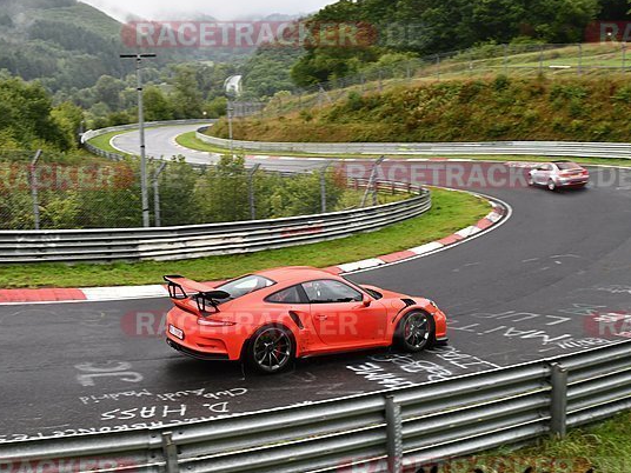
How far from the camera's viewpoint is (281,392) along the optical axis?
28.4ft

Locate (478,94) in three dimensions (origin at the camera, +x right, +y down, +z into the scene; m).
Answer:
(11.67, -10.21, 51.13)

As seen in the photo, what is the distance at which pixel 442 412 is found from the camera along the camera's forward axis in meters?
6.45

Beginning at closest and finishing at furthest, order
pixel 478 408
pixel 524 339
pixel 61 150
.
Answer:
pixel 478 408
pixel 524 339
pixel 61 150

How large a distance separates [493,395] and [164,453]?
309 centimetres

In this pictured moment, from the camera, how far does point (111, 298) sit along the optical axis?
13437 mm

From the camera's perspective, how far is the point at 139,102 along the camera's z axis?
53.9 feet

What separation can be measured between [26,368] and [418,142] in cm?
4349

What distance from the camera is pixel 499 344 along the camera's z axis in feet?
35.2

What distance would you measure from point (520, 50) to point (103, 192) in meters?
52.4

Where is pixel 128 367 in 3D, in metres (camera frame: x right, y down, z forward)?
(-2.52, 1.77, 9.46)

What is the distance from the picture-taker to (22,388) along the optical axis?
28.1ft

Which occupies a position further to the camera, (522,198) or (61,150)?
(61,150)

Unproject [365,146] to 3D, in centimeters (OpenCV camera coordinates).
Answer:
(359, -652, 5103)

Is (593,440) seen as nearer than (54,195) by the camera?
Yes

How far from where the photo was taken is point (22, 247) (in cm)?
1496

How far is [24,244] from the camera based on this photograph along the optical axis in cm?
1496

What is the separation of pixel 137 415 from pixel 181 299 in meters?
1.99

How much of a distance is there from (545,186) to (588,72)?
76.4 feet

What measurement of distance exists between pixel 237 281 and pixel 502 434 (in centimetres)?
443

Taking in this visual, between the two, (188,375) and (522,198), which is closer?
(188,375)

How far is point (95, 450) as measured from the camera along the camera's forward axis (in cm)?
500

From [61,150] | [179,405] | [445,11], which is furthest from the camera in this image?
[445,11]
